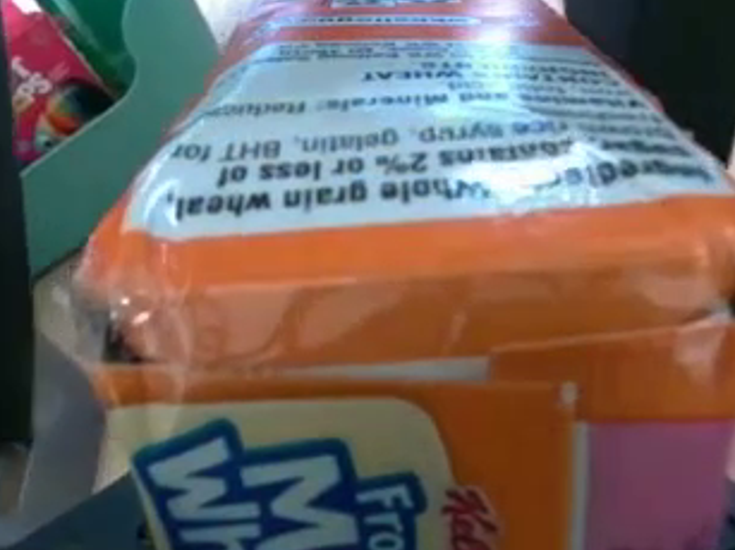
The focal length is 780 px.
Prompt: what is distance of the surface at (372, 34) to the camera
Response: 2.9 inches

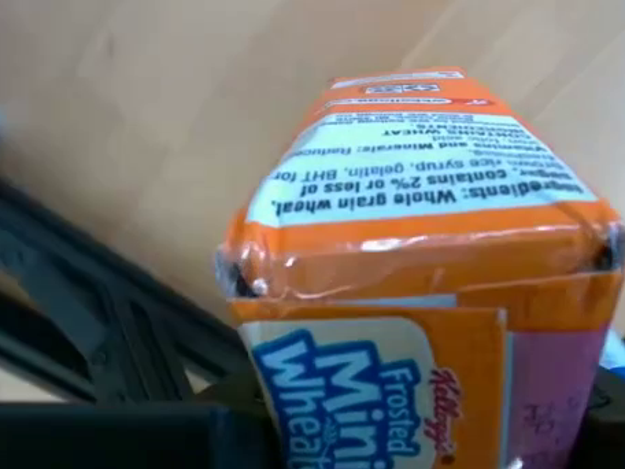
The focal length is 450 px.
Prompt: what is distance of the surface at (229, 200) to the camera
Response: 7.9 inches

